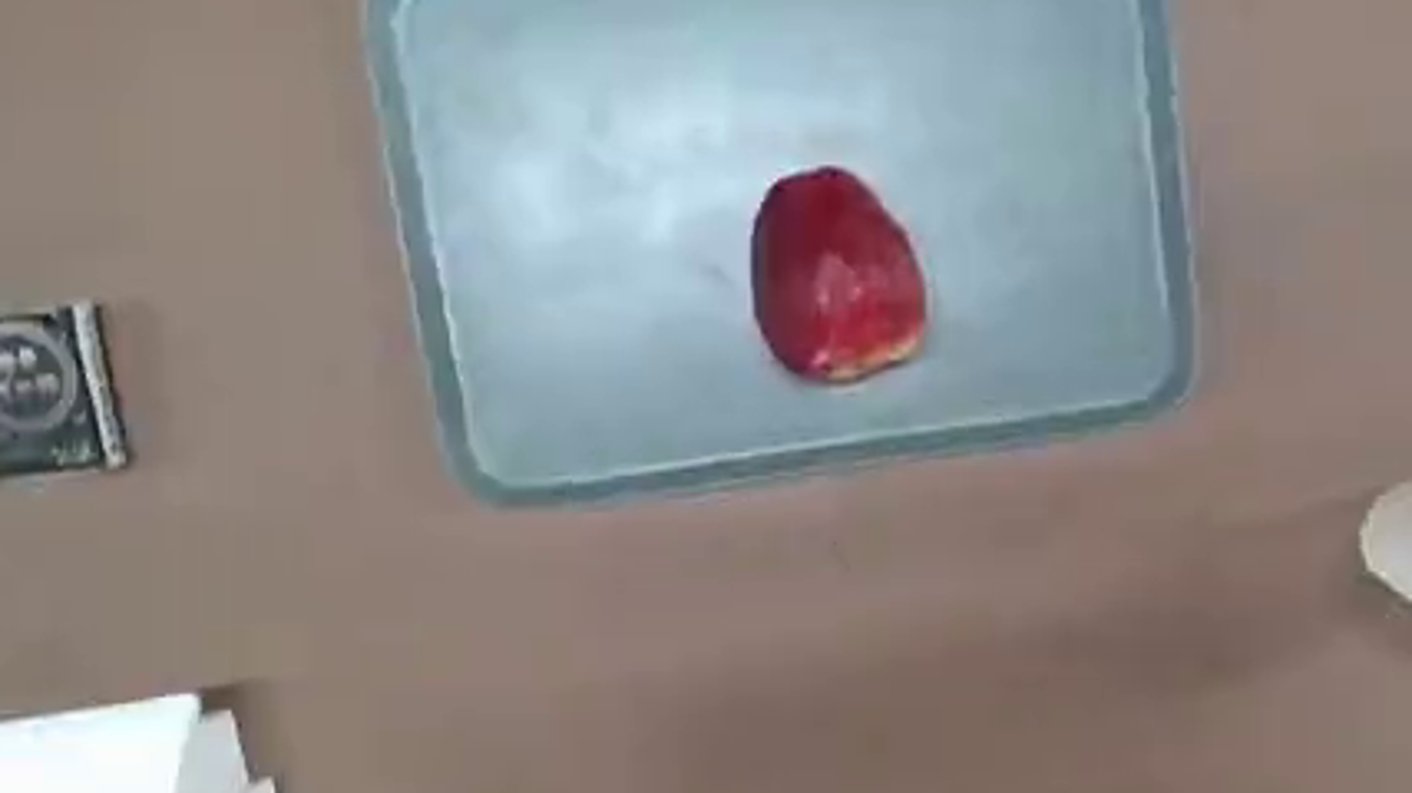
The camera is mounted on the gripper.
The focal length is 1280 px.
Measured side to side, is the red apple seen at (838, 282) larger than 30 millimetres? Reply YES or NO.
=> YES
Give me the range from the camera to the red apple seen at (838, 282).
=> The red apple seen at (838, 282) sits about 50.3 centimetres away.
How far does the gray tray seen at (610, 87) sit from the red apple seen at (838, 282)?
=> Around 15.5 centimetres, point to point.
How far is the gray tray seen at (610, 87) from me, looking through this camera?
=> It's roughly 56.5 centimetres from the lens.
